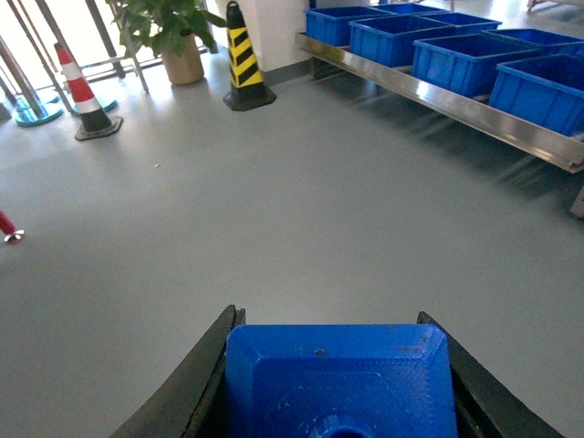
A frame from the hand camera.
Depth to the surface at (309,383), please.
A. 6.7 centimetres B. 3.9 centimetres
A
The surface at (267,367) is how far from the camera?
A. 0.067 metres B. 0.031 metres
A
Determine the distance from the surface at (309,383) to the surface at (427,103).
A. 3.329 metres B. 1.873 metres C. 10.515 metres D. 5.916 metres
B
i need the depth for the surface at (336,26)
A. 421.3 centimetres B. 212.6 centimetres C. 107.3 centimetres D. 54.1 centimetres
B
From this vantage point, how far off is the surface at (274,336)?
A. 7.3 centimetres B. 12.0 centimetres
A
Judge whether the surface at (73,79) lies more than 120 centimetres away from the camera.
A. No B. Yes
B
